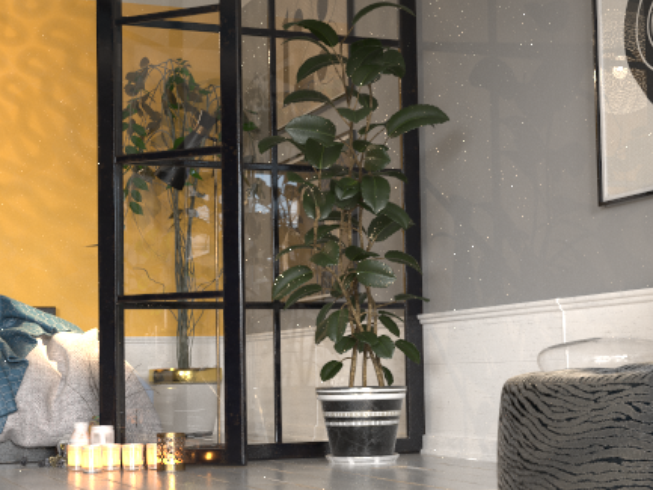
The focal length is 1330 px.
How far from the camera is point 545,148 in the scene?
190 inches

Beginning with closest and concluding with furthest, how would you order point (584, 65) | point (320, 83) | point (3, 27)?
point (584, 65), point (320, 83), point (3, 27)

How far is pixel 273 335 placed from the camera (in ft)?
18.2

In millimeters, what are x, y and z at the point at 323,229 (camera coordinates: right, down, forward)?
(-11, -58, 5219)

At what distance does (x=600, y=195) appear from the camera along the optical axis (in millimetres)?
4424

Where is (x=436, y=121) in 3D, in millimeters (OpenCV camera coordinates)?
(420, -470, 5086)

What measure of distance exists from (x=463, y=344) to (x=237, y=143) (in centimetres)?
123

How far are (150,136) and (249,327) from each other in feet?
2.90

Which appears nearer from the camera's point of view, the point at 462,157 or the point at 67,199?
the point at 462,157

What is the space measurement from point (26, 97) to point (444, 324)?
137 inches

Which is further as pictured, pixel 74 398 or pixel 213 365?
pixel 74 398

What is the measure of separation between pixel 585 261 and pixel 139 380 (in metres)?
1.81

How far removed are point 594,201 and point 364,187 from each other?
925 mm

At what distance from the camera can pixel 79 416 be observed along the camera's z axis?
554cm

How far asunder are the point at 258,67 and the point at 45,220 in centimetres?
272

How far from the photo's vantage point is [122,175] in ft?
17.4

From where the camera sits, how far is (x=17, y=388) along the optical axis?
549 centimetres

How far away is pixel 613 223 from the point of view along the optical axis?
14.5 feet

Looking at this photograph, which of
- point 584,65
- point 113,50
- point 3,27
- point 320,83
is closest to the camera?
point 584,65

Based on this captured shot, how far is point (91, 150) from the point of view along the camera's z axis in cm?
804

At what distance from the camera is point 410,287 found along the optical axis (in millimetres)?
5770

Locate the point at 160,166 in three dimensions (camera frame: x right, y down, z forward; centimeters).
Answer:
(-65, -31, 524)

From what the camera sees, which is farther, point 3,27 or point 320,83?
point 3,27
